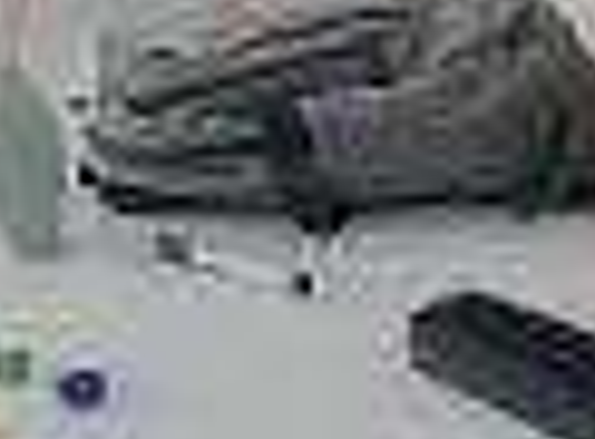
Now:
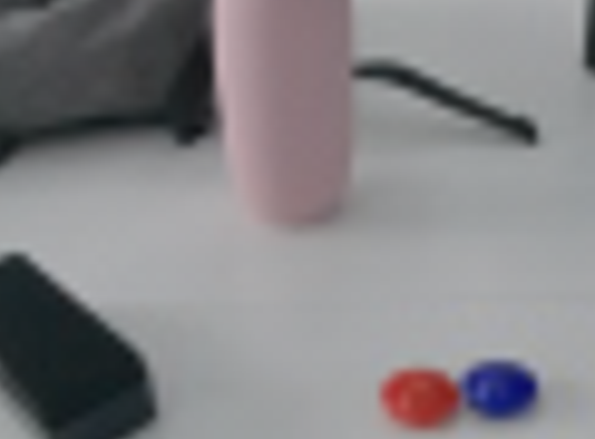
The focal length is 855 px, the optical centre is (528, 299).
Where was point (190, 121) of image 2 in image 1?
[529, 202]
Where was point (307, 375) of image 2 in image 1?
out of view
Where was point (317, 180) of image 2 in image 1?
out of view
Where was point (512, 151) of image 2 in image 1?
out of view
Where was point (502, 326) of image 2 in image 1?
out of view
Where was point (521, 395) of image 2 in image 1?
out of view
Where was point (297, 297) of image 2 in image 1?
out of view
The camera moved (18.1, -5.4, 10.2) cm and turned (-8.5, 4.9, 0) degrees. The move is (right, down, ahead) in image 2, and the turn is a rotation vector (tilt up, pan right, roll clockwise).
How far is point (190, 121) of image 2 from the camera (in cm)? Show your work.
In image 1: (529, 202)
Lens distortion: too large to triangulate
Estimated depth: about 54.5 cm
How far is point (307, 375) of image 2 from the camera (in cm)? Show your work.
In image 1: out of view, so can't triangulate
Estimated depth: about 36.5 cm
